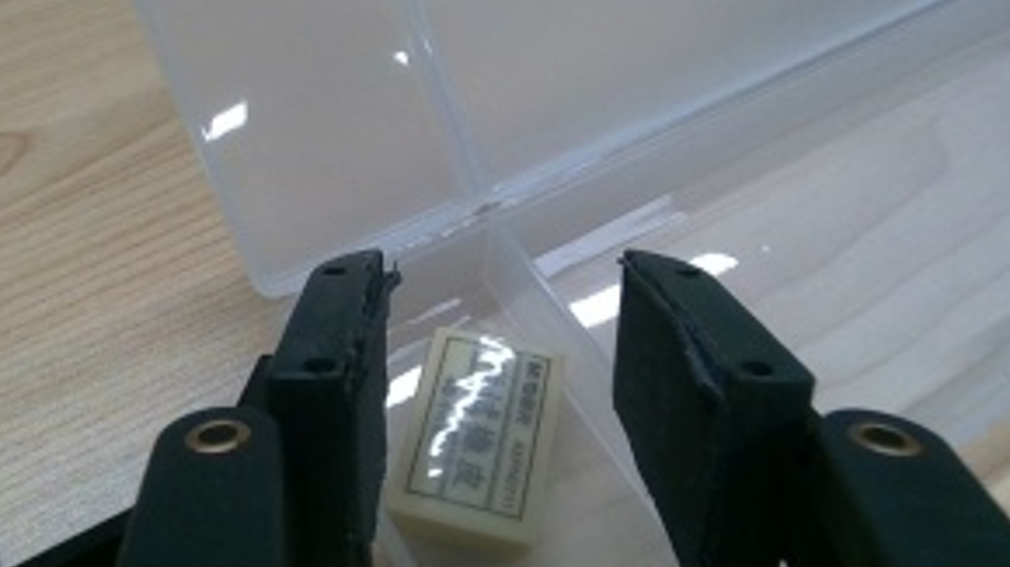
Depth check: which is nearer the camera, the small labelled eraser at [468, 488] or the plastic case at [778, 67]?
small labelled eraser

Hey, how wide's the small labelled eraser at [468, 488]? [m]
0.023

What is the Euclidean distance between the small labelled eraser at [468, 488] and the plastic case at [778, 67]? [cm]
11.0

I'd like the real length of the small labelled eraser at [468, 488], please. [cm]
3.3

